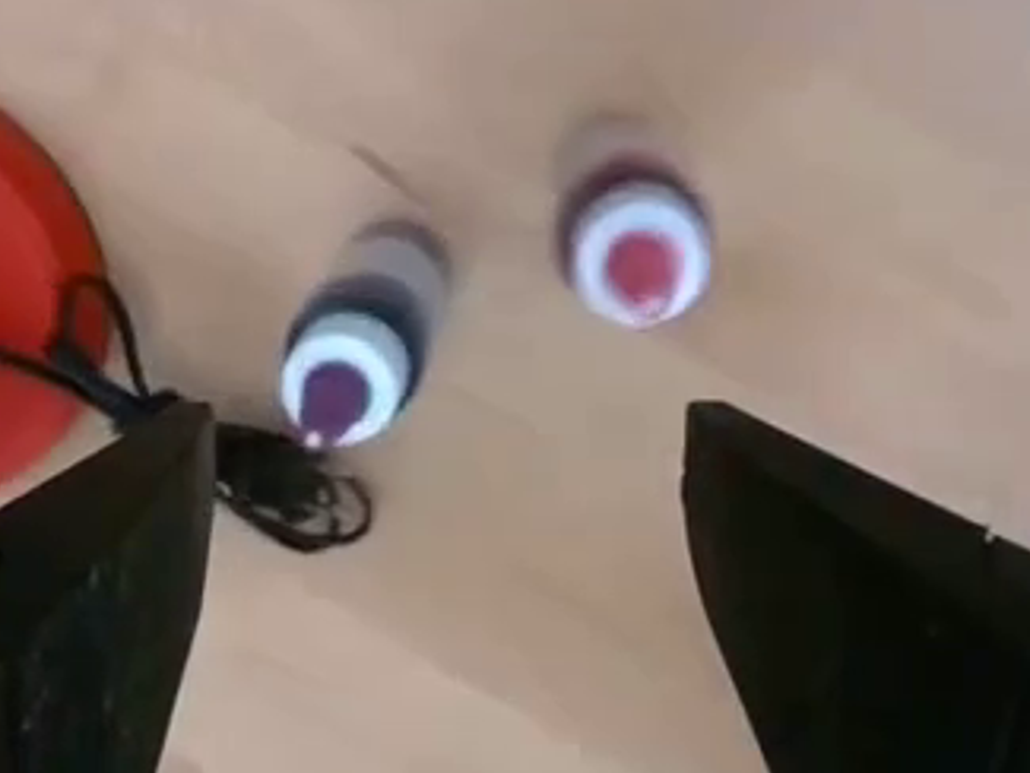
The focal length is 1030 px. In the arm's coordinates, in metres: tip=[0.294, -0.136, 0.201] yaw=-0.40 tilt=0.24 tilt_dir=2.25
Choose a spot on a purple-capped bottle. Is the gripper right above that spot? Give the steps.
Purple-capped bottle: at (366, 324)
Spot straight below the gripper: (547, 169)
Error right in the image ≈ -0.038 m
Error up in the image ≈ -0.026 m
Image right, in the arm's axes = (cos(yaw), sin(yaw)) = (cos(-0.40), sin(-0.40)) = (0.921, -0.389)
Image up, in the arm's axes = (-sin(yaw), cos(yaw)) = (0.389, 0.921)
Move = error right * image right + error up * image up = -0.038 * (0.921, -0.389) + (-0.026) * (0.389, 0.921) = (-0.045, -0.009) m
Target = tip + move = (0.294, -0.136) + (-0.045, -0.009) = (0.249, -0.145) m
Distance to move = sqrt((-0.045)^2 + (-0.009)^2) = 0.046 m
Lined up (within 0.02 m)? 0.046 >= 0.02, so no
